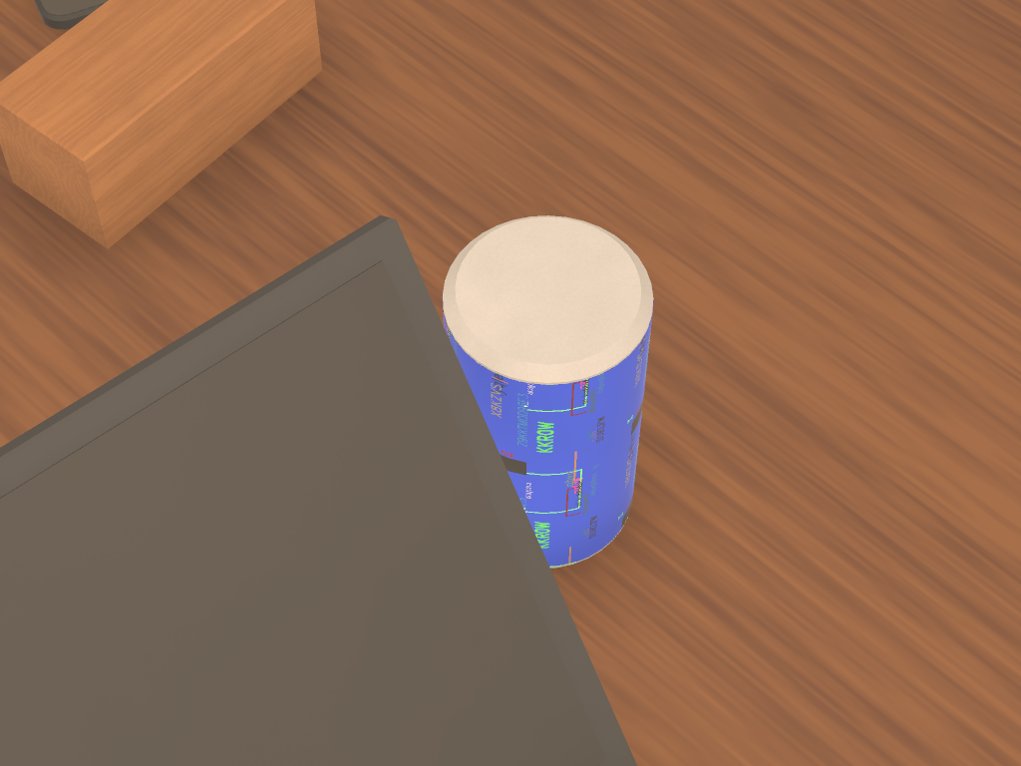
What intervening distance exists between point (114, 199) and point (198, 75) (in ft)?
0.19

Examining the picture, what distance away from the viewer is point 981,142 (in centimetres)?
78.7

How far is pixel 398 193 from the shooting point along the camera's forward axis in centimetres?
76.9

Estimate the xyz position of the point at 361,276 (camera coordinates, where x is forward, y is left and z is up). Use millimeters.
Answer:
(524, 41, 30)

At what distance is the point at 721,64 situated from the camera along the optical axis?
0.81 m

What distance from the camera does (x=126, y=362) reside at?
721mm

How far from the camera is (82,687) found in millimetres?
504

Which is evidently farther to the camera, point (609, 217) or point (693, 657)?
point (609, 217)

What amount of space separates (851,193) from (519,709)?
0.29 m

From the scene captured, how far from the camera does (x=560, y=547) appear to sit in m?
0.65

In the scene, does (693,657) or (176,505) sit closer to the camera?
(176,505)

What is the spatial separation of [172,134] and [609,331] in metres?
0.25

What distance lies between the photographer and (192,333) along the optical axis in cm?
50.6

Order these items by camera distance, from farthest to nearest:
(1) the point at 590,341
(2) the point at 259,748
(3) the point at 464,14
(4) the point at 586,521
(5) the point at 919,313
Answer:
(3) the point at 464,14 > (5) the point at 919,313 > (4) the point at 586,521 > (1) the point at 590,341 > (2) the point at 259,748

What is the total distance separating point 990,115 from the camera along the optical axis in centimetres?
79.5

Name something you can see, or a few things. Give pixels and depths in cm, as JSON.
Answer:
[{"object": "can", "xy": [556, 369], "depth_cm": 57.1}]

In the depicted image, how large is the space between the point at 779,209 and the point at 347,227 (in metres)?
0.17

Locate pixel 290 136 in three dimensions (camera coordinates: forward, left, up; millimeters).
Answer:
(787, 92, 103)
